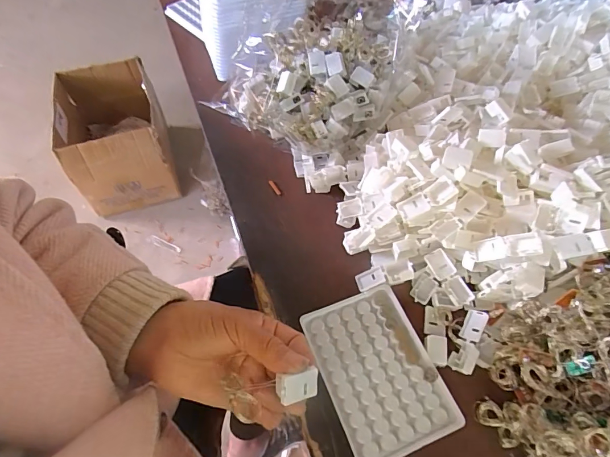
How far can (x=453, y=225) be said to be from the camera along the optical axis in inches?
14.32

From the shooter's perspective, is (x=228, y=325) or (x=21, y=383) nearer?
(x=21, y=383)

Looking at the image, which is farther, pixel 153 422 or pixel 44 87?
pixel 44 87

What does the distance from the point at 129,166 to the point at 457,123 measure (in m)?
1.00

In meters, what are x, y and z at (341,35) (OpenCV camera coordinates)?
(0.042, -0.223, 0.435)

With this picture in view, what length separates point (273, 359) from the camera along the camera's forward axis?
0.861 feet

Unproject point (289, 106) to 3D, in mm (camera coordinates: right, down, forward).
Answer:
(-18, -142, 440)

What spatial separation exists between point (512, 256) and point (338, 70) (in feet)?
0.87

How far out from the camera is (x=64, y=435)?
215 millimetres

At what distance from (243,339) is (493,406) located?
0.22 meters

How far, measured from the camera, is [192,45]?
0.62 meters

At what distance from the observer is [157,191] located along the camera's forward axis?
4.001 feet

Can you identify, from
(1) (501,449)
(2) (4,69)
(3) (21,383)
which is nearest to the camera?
(3) (21,383)

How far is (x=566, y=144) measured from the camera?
0.35 meters

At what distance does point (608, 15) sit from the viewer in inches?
17.57

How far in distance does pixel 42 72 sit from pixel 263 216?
1.81 m

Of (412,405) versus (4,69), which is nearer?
(412,405)

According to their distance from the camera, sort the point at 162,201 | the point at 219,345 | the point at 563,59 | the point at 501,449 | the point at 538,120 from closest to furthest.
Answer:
the point at 219,345 → the point at 501,449 → the point at 538,120 → the point at 563,59 → the point at 162,201

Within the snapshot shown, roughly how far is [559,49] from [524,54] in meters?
0.04

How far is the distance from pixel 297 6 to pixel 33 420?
486 millimetres

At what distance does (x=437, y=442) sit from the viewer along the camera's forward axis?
0.32 meters

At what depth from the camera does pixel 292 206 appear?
440 mm

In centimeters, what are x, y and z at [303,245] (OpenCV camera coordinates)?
(-0.2, 1.7, 41.4)
